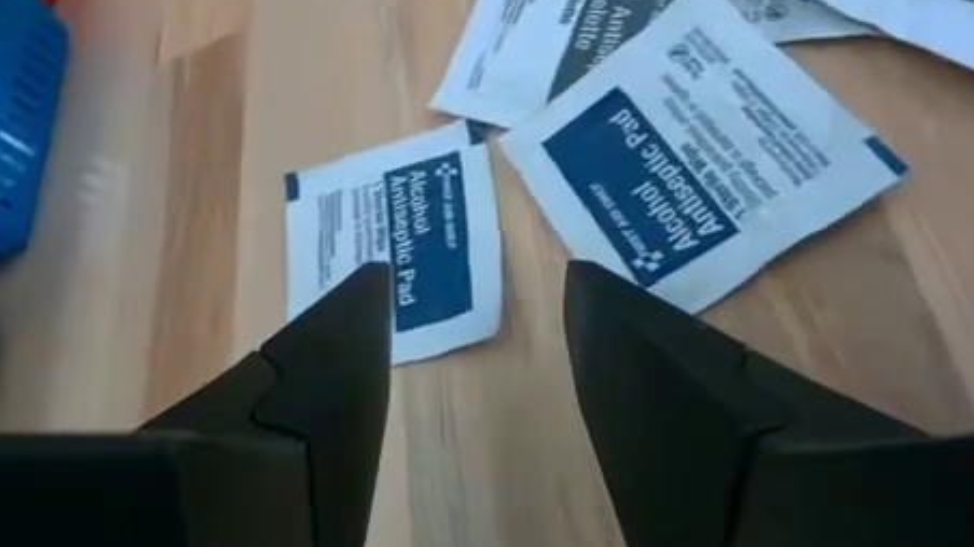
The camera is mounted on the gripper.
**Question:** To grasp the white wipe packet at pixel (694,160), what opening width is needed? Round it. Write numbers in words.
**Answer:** five centimetres

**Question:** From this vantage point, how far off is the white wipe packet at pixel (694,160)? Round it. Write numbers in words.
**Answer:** twelve centimetres

